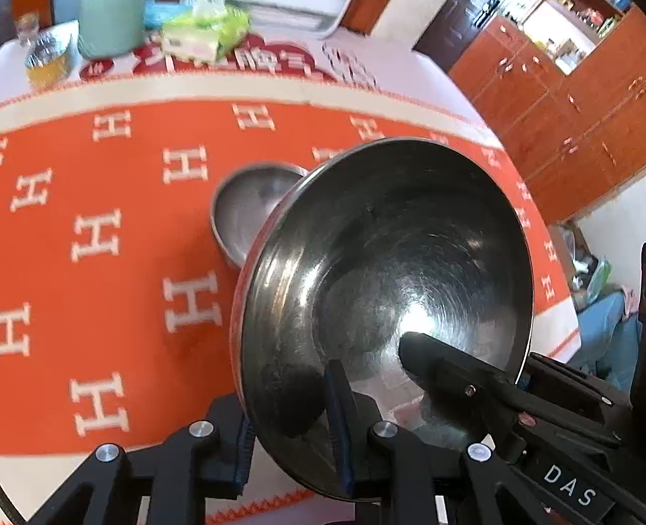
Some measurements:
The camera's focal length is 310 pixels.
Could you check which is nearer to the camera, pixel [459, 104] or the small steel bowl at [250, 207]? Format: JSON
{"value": "small steel bowl at [250, 207]"}
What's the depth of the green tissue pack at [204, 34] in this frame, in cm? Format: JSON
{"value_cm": 33.7}
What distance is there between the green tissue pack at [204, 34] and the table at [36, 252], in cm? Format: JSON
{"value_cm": 36.4}
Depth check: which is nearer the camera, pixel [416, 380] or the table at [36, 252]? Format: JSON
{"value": "pixel [416, 380]"}
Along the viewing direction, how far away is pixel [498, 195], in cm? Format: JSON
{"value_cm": 11.1}
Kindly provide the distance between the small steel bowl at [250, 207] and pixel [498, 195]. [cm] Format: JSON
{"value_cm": 18.3}
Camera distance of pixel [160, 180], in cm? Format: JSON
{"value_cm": 27.0}
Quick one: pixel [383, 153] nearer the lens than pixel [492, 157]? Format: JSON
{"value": true}
